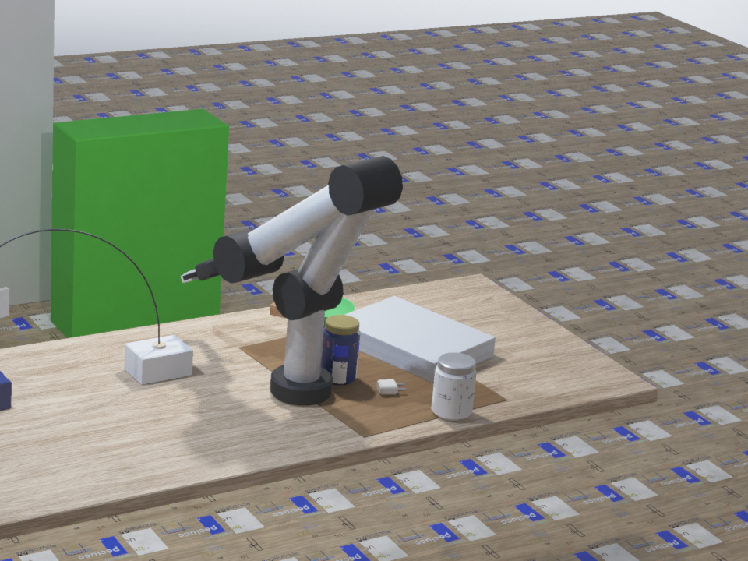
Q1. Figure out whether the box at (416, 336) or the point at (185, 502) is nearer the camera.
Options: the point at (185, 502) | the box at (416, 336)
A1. the box at (416, 336)

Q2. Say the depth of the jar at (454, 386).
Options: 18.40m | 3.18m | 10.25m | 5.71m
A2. 3.18m

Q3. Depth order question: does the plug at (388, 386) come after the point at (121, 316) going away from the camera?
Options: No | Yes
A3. No

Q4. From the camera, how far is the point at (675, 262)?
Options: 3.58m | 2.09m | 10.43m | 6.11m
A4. 6.11m

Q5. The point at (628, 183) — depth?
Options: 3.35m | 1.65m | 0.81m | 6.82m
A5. 6.82m

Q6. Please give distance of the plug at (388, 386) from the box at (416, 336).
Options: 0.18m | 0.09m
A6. 0.18m

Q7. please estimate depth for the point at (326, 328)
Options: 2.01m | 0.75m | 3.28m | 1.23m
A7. 3.28m

